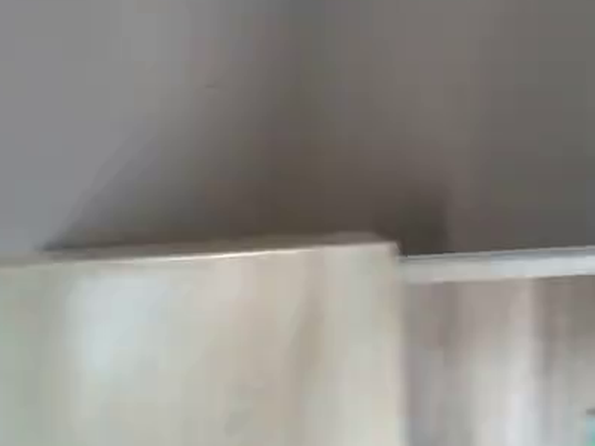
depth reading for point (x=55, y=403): 25.8 centimetres
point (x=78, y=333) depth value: 25.8 centimetres
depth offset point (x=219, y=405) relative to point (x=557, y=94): -18.3 centimetres
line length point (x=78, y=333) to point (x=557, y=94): 37.6 centimetres
